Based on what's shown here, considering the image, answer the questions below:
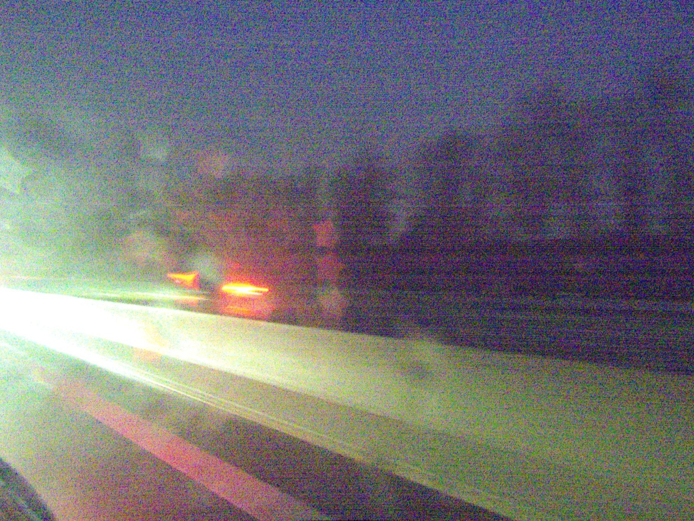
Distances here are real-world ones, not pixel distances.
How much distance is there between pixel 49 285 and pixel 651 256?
108 ft

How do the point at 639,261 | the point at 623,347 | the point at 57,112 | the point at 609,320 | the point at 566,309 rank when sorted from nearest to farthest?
1. the point at 57,112
2. the point at 623,347
3. the point at 609,320
4. the point at 566,309
5. the point at 639,261

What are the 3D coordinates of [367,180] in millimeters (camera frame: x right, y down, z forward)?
(2363, -8745, 48639)

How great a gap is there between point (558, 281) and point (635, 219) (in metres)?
7.99

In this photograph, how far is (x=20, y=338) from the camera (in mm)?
9661

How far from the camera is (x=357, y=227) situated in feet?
159

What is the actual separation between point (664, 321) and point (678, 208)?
1003cm

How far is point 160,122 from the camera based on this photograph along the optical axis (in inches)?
61.0

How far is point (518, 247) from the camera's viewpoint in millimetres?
37468

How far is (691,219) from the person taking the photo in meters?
28.9

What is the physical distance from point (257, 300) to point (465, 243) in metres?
20.5

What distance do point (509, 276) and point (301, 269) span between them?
26.5 metres

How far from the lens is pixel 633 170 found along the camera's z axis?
110 feet

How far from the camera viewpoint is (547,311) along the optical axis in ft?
91.5

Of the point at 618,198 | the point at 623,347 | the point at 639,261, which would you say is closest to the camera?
the point at 623,347

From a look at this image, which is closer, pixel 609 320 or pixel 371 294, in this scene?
pixel 609 320

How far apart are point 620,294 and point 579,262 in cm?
492

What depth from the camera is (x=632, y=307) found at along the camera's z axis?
80.4ft

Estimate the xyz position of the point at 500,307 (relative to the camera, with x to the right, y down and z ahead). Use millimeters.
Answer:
(10839, 3186, 30400)

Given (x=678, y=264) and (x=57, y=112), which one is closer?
(x=57, y=112)

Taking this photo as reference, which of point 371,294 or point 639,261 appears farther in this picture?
point 371,294

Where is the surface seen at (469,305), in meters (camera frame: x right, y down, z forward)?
(8.97, 3.22, 31.53)

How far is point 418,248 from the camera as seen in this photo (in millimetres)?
45213
